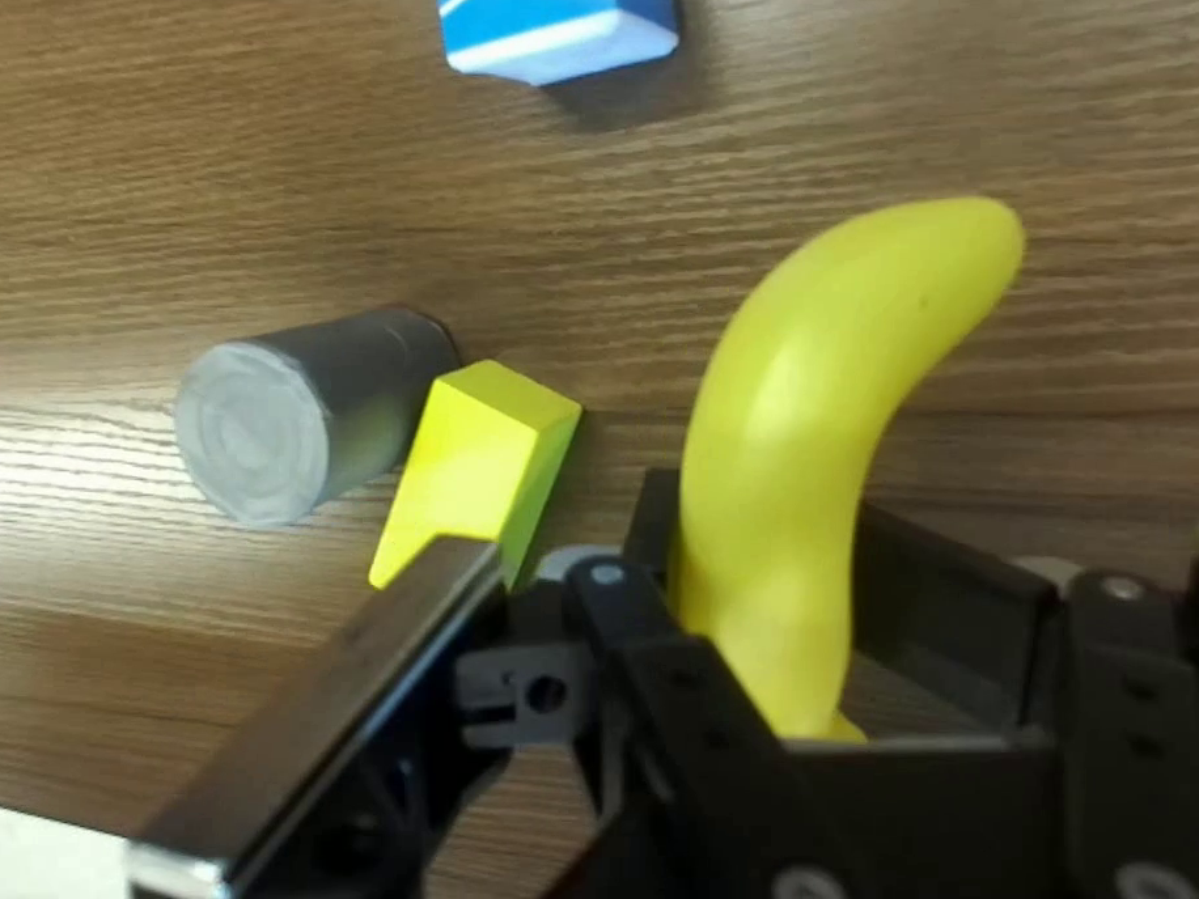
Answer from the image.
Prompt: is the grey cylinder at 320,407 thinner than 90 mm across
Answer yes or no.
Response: Yes

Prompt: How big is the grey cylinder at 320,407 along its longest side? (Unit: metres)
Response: 0.058 m

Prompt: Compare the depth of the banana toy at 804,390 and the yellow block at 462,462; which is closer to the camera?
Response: The banana toy

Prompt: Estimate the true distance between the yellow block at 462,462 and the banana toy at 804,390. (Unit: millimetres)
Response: 114 mm

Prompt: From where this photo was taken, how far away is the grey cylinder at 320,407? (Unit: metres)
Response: 0.209 m

